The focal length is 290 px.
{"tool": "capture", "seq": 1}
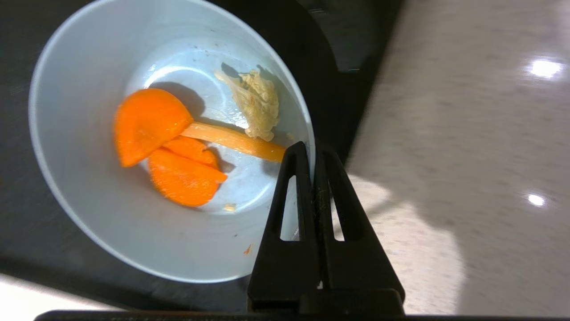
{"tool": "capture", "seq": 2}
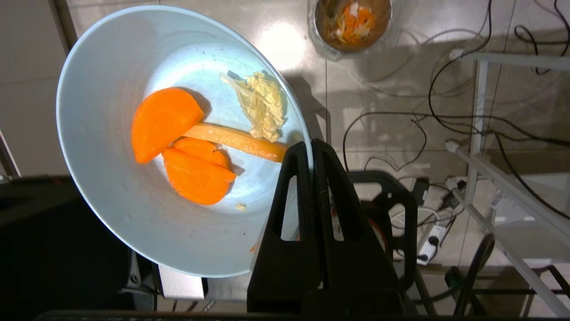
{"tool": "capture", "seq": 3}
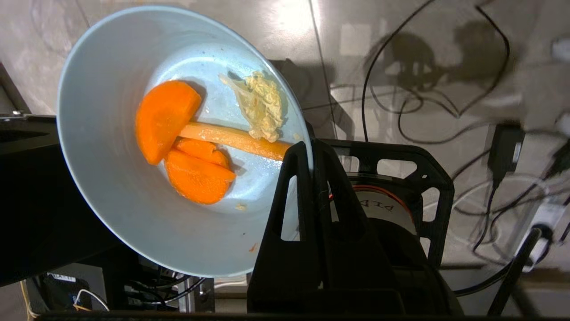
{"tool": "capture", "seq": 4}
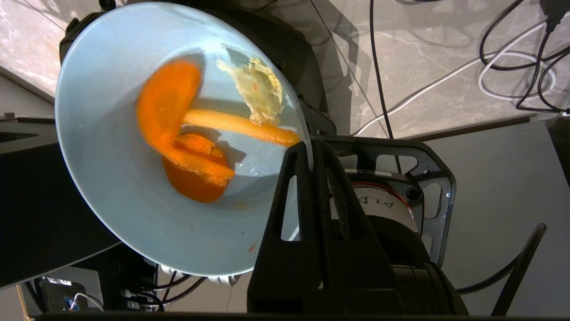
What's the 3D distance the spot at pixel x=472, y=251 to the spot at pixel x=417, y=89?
about 15.5 inches
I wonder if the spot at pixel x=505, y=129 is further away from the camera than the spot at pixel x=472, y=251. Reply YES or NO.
YES
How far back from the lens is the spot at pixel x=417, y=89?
about 27.8 inches
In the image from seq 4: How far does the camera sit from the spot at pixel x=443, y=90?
about 27.4 inches
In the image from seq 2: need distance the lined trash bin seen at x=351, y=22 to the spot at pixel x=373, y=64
about 6.8 inches
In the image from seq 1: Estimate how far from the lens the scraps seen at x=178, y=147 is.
about 6.3 inches
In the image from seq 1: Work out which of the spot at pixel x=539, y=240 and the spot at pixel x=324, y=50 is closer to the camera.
the spot at pixel x=324, y=50
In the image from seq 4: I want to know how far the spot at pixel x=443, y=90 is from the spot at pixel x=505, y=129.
about 8.5 inches
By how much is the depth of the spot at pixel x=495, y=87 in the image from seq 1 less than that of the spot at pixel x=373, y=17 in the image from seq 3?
18.4 inches
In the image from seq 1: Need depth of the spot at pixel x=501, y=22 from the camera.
about 5.4 inches
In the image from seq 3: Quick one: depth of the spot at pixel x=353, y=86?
about 27.0 inches
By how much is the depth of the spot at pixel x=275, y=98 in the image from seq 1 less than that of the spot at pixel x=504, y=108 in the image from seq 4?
22.4 inches
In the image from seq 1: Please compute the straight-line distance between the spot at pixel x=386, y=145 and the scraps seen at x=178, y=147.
about 4.6 inches
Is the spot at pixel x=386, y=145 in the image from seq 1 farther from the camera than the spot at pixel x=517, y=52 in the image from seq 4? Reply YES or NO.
NO
